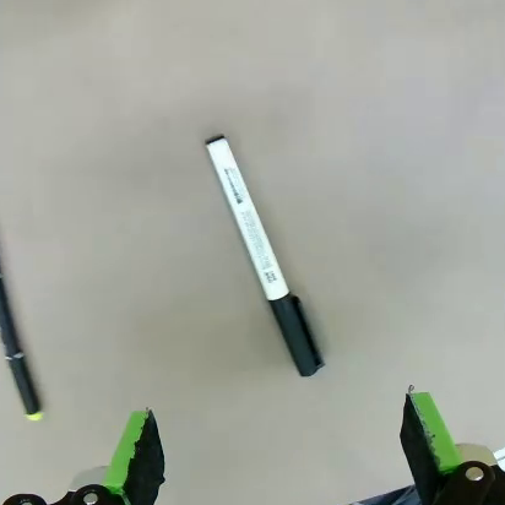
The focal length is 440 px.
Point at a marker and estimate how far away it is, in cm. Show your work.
Location: (286, 304)
Edges: (214, 137), (314, 373)
Apparent span = sqrt((314 - 214)^2 + (373 - 137)^2) = 256 px
Real span ≈ 13.6 cm
Depth = focal length * real span / apparent span = 440 * 13.6 / 256 = 23.4 cm
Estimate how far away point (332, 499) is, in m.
0.29
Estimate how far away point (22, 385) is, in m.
0.25
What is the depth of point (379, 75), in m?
0.20
